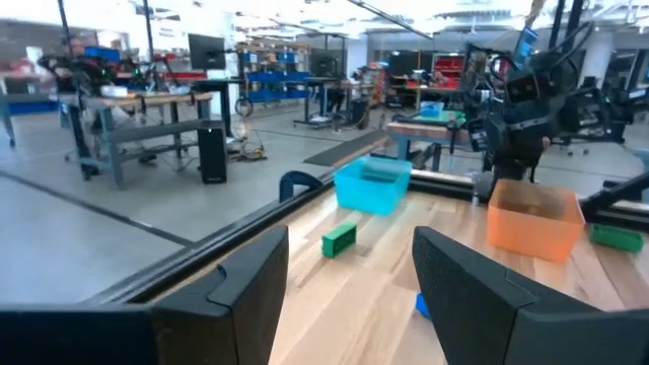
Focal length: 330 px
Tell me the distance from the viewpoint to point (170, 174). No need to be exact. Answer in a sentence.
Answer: The image puts point (170, 174) at a depth of 345 centimeters.
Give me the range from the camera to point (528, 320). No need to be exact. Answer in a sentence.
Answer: In camera coordinates, point (528, 320) has a depth of 6 centimeters.
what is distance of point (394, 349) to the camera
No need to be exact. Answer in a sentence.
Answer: Looking through the camera, point (394, 349) is about 32 centimeters away.
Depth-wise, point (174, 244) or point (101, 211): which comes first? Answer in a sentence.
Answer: Looking at point (174, 244) and point (101, 211), the camera sits closer to point (174, 244).
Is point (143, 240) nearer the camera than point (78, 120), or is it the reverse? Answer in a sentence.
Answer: Looking at point (143, 240) and point (78, 120), the camera sits closer to point (143, 240).
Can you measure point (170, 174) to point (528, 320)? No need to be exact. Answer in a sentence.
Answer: Point (170, 174) and point (528, 320) are 379 centimeters apart.
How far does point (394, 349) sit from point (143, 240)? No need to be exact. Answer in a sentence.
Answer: Taking depth into account, point (143, 240) and point (394, 349) are 226 centimeters apart.
